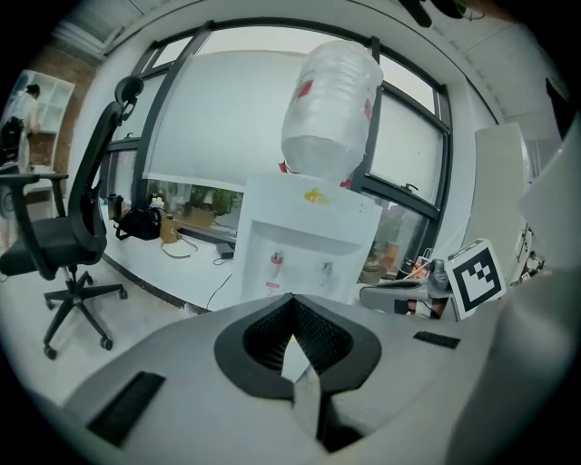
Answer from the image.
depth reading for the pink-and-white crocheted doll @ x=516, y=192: not in the image
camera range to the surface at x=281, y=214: 26.8 cm
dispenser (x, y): x=304, y=241
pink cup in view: N
